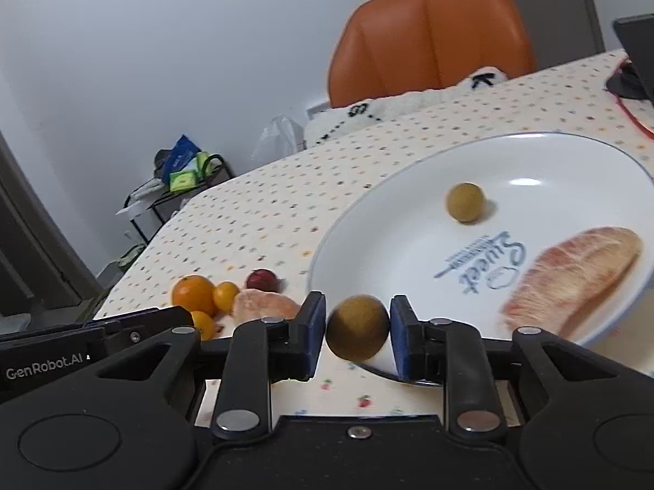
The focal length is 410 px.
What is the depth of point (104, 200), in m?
2.258
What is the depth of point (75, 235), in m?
2.339
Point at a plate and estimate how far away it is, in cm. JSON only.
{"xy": [550, 187], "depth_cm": 25.6}
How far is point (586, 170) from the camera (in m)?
0.234
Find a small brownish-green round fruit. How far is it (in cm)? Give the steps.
Pixel: (358, 328)
Endpoints: (335, 354), (380, 301)
Size in pixels = √((380 − 335)² + (354 − 301)²) = 70 px
Real size ≈ 2.2 cm
Depth = focal length × real size / size in pixels = 410 × 2.2 / 70 = 12.9 cm
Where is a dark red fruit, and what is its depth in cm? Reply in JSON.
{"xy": [263, 279], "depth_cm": 30.7}
